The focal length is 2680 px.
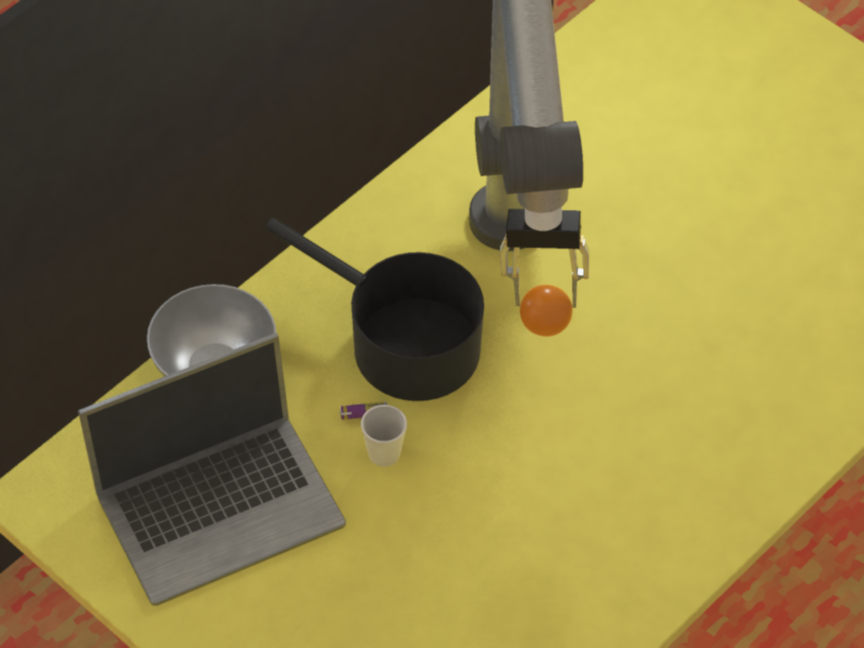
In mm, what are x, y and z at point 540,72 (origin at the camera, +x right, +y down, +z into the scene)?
(148, -343, 3658)

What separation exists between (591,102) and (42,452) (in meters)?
1.094

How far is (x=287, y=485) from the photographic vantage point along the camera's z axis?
155.44 inches

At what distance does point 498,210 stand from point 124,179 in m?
0.615

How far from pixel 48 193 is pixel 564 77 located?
884 millimetres

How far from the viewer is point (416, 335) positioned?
412.3 centimetres

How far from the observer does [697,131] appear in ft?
14.362

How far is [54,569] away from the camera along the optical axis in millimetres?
3874

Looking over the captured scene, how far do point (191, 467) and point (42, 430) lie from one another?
2.274ft

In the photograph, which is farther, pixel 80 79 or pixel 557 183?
pixel 80 79

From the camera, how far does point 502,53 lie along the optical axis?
3.905 metres

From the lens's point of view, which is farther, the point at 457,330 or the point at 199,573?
the point at 457,330

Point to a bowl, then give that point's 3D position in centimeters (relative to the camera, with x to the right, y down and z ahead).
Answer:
(205,326), at (-34.8, 0.3, 411.4)

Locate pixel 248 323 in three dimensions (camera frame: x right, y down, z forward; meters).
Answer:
(-0.281, -0.001, 4.100)

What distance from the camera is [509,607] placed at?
151.32 inches

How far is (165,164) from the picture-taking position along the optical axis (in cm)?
438.6

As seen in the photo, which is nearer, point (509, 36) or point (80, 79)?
point (509, 36)

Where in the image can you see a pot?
(408, 319)

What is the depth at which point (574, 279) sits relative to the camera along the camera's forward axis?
3800mm
